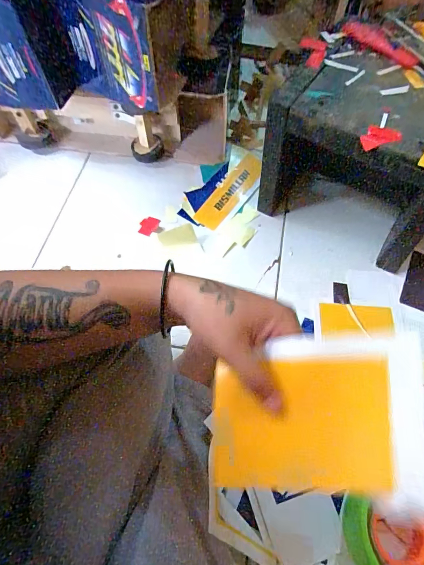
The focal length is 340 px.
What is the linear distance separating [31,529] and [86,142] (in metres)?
0.677

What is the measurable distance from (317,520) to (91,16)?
70.6cm

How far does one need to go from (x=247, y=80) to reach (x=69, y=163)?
0.445 m

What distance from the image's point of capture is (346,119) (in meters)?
0.460

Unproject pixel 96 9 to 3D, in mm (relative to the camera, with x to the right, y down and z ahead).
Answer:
(-142, -338, 491)

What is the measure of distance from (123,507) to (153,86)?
0.548m

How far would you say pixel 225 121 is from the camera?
0.702 meters

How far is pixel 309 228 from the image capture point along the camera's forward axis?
0.615 metres

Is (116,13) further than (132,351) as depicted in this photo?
Yes

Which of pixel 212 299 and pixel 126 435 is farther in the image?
pixel 126 435

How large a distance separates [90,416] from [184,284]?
22.3cm

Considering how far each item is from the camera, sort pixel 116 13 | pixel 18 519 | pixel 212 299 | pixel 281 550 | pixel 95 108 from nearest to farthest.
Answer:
1. pixel 212 299
2. pixel 18 519
3. pixel 281 550
4. pixel 116 13
5. pixel 95 108

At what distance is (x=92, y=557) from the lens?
0.295m

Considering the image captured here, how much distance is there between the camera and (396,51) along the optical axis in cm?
53.1

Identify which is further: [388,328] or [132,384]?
[388,328]

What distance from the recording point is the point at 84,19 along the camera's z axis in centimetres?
50.3

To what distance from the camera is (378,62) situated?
1.735ft

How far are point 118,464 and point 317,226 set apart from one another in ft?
1.619

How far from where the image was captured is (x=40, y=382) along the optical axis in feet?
1.192

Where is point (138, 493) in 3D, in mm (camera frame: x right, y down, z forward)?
(-74, 221, 328)

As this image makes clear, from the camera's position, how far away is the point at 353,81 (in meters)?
0.507

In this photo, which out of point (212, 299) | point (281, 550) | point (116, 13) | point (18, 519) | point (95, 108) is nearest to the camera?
point (212, 299)

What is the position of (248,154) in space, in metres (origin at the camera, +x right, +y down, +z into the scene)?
(0.079, -0.248, 0.717)
